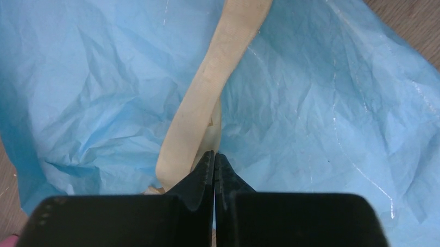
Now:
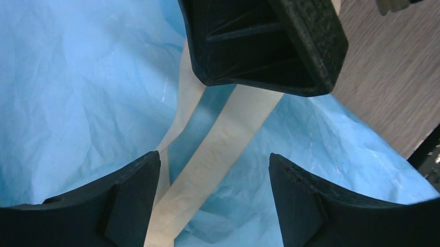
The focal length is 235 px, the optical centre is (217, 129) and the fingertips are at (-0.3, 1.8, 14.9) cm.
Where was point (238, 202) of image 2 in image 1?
[246, 141]
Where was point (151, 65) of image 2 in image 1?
out of view
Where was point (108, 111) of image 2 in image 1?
[106, 36]
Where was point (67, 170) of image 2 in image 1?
[65, 99]
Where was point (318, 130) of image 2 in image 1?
[344, 55]
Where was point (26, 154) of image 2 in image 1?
[20, 78]
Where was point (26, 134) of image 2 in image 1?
[18, 55]
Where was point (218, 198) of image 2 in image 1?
[225, 136]
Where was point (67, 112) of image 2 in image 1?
[61, 35]
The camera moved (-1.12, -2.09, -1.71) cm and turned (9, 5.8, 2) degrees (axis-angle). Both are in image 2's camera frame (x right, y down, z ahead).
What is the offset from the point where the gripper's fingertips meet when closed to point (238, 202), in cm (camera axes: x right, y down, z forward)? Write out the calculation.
Same point in image 1: (246, 141)
Lens distortion: small
With the camera's turn undone = (246, 141) rotated by (-9, -5.8, -2) degrees = (223, 178)
Shift in y = 178 - 202 = -24 px
Pixels from centre = 178 - 129 = 49 px
Depth = (focal length · move down - pixels from centre · move ahead) / shift = (235 · (-2.09) - 49 · (-1.71)) / (-24) = (-491.15 - (-83.79)) / (-24) = -407.36 / (-24) = 17.0 cm
Right of the camera = (x - centre x) · depth / focal length = (238 - 217) · 17.0 / 235 = 1.5 cm
Down from the camera = (y - centre y) · depth / focal length = (202 - 129) · 17.0 / 235 = 5.3 cm
Offset = (right, down, depth) - fingertips = (1.5, 5.3, 17.0) - (-0.3, 1.8, 14.9) = (1.8, 3.5, 2.1) cm
Would the fingertips close on that exact spot? no
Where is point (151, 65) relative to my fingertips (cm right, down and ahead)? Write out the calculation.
Same point in image 1: out of view, so can't triangulate
Depth ≈ 16.4 cm
Right of the camera = (x - centre x) · depth / focal length = (151 - 217) · 16.4 / 235 = -4.6 cm
Down from the camera = (y - centre y) · depth / focal length = (65 - 129) · 16.4 / 235 = -4.5 cm
Offset = (right, down, depth) - fingertips = (-4.6, -4.5, 16.4) - (-0.3, 1.8, 14.9) = (-4.3, -6.3, 1.5) cm
Would the fingertips close on that exact spot? no
